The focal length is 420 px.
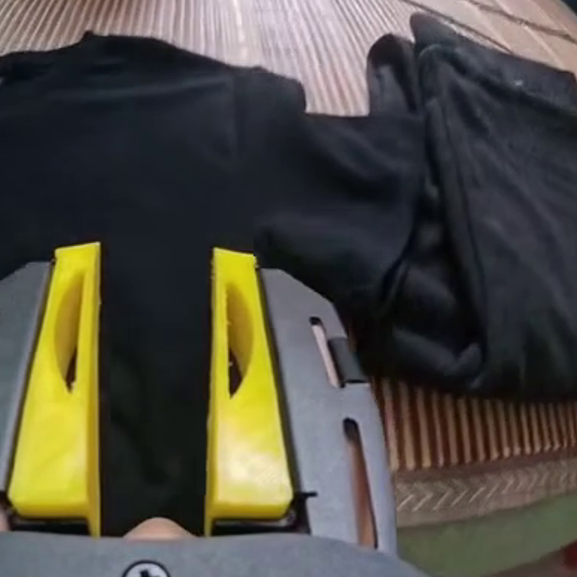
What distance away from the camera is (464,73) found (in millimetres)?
438

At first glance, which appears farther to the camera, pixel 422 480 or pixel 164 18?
pixel 164 18

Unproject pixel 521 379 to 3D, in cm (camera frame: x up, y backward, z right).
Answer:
(-6.8, -29.7, 17.9)

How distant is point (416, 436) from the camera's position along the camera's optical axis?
31.1 cm

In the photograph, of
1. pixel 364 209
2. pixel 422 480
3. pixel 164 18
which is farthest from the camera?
pixel 164 18

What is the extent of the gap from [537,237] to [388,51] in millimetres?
282

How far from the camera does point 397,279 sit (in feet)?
1.06

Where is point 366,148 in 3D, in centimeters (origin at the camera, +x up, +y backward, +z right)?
(12.8, -38.3, 7.7)

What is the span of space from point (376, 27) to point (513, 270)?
0.46 metres

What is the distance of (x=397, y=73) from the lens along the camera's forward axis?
461 millimetres

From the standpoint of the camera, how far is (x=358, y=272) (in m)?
0.31

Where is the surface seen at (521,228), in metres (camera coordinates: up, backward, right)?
(0.050, -0.361, 0.216)

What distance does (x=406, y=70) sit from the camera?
450 millimetres

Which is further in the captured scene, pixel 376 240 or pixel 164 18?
pixel 164 18

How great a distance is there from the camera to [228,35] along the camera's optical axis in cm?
48.5

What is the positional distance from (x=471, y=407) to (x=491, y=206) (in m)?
0.17

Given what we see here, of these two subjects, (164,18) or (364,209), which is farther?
(164,18)

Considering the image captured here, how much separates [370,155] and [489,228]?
0.12m

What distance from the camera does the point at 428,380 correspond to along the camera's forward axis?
0.30m

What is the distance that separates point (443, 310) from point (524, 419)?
0.437 feet

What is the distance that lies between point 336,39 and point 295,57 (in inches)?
3.48

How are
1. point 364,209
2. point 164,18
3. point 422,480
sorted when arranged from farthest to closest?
point 164,18 → point 364,209 → point 422,480

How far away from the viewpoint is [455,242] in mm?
346
